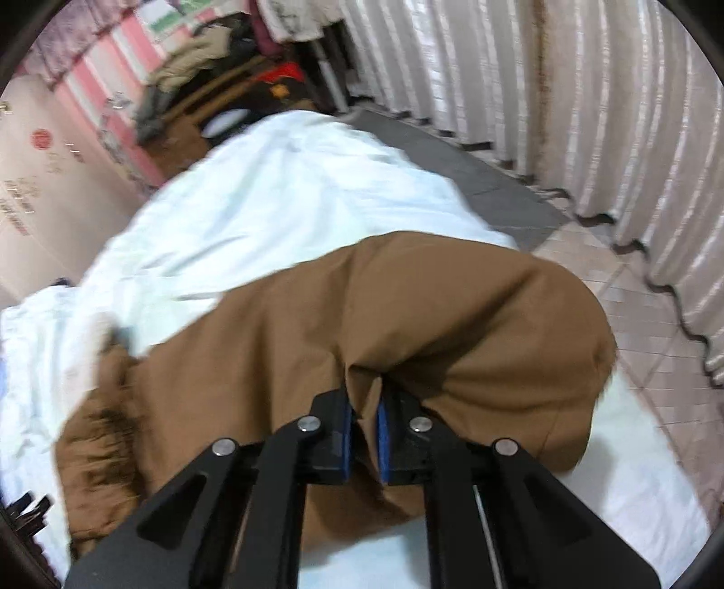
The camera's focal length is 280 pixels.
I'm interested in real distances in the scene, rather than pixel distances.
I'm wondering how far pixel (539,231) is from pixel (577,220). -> 19.6 cm
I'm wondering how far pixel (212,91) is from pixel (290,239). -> 172.9 cm
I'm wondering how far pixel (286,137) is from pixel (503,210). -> 80.1 cm
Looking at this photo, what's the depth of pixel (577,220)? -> 76.2 cm
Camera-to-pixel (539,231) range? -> 79.8 cm
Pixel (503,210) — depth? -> 89.1 cm
